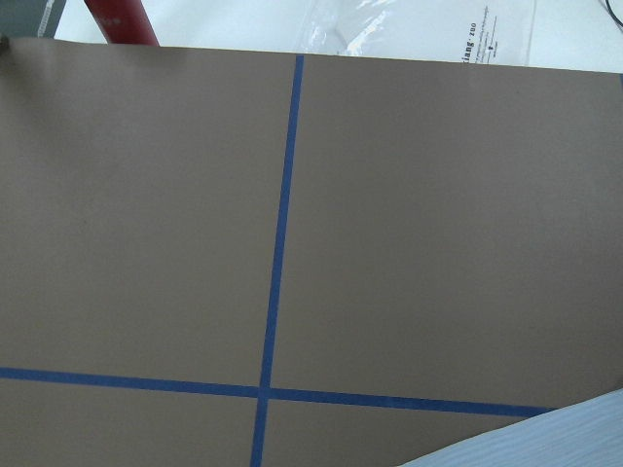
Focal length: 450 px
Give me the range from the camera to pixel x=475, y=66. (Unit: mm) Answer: Roughly 554 mm.
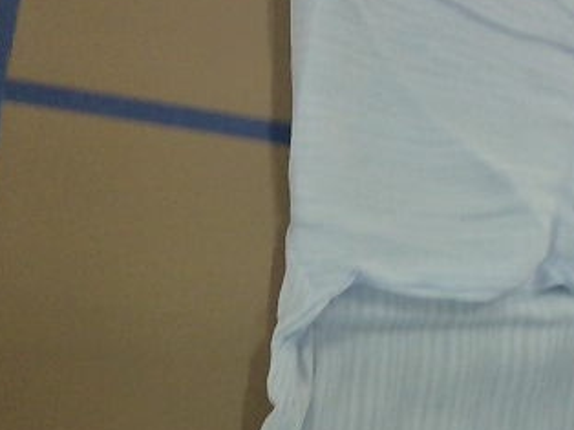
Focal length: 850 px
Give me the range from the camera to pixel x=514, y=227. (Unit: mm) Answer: Roughly 389 mm.
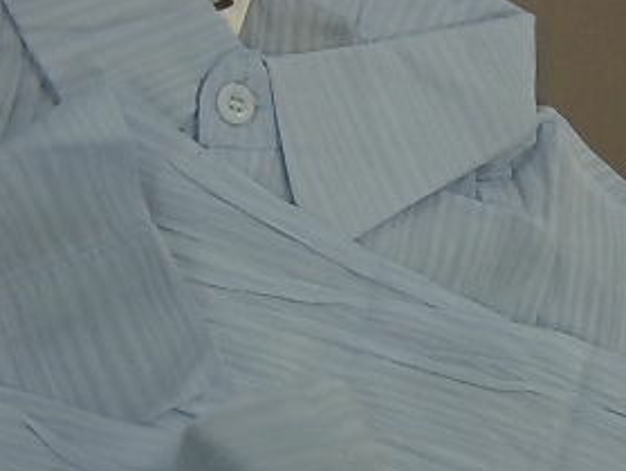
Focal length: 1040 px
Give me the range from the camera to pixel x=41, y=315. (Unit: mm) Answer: Roughly 276 mm.
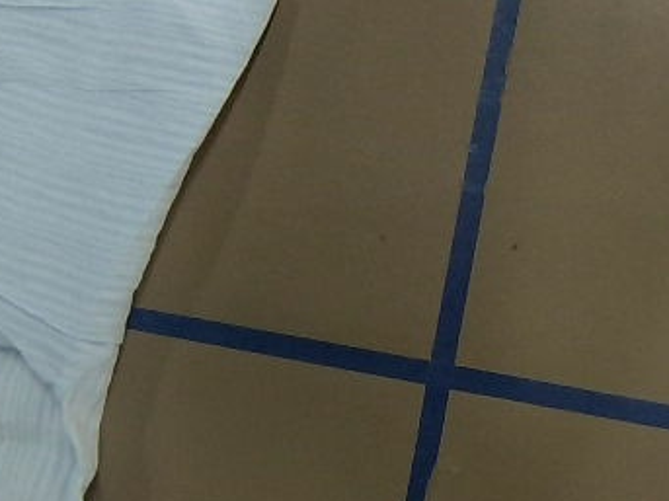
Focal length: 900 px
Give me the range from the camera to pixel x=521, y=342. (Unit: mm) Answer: Roughly 362 mm.
